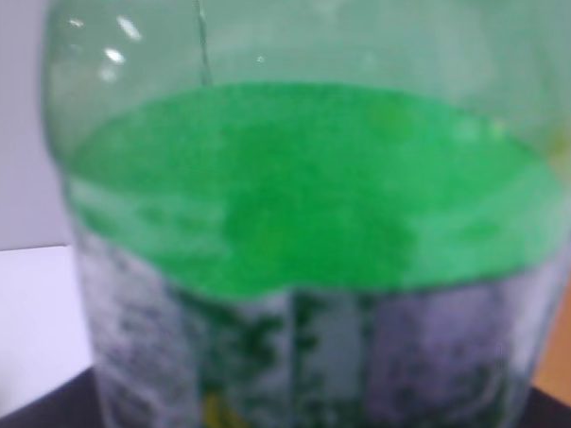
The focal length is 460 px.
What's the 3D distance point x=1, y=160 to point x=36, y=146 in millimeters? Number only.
27
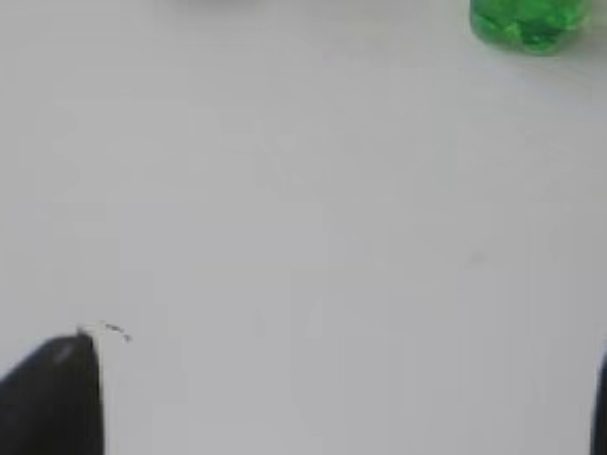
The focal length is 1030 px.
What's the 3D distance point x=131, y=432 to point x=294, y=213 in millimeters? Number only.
117
